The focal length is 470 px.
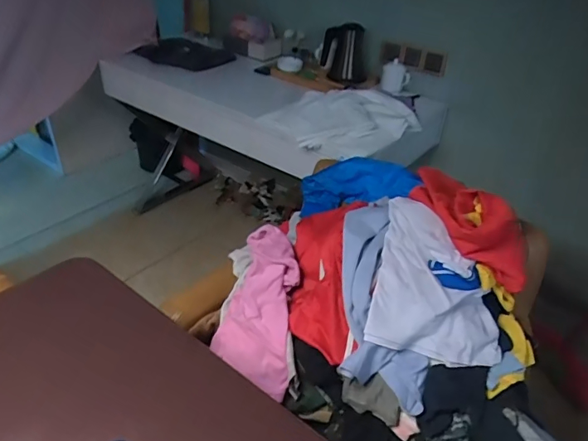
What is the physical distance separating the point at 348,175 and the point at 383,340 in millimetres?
433

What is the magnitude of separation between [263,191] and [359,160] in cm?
134.8

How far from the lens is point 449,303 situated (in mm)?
872

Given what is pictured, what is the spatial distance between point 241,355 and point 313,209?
44.2 centimetres

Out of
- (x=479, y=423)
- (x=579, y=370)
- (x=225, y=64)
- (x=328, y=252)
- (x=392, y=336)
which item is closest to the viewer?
(x=479, y=423)

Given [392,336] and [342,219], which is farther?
[342,219]

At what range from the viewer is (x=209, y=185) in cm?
244.7

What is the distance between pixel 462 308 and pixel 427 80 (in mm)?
1053

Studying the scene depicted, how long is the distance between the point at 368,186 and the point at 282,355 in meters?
0.440

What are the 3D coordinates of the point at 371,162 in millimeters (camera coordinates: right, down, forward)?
(185, -137, 1117)

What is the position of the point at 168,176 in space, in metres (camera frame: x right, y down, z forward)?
(-0.688, -0.239, 2.586)

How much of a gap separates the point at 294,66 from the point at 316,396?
130.7 cm

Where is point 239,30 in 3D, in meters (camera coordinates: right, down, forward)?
(-0.243, -0.844, 2.088)

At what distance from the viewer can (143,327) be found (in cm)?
81.5

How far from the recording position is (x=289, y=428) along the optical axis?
0.620 m

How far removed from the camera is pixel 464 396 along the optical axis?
82.3cm

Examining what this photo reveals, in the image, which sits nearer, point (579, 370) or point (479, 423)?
point (479, 423)

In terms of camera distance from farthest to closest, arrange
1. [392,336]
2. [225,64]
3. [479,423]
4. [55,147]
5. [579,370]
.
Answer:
1. [55,147]
2. [225,64]
3. [579,370]
4. [392,336]
5. [479,423]

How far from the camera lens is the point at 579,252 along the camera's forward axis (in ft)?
5.404

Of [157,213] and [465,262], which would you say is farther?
[157,213]

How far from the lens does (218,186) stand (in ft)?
8.033

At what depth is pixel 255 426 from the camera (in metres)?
0.629

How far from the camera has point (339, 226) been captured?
0.995 metres
